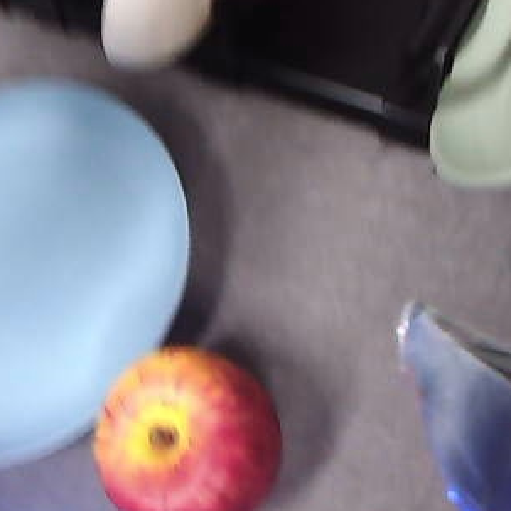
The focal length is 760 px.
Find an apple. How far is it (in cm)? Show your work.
Position in the image: (188, 439)
Edge pixels: (96, 427), (280, 448)
Size in pixels = √((280 - 96)² + (448 - 427)²) = 185 px
Actual size ≈ 7.4 cm
Depth = focal length · actual size / size in pixels = 760 · 7.4 / 185 = 30.4 cm
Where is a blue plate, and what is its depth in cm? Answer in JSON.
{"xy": [12, 265], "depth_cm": 40.4}
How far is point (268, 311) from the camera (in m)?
0.35
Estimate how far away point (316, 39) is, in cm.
39.7
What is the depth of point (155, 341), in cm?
34.3
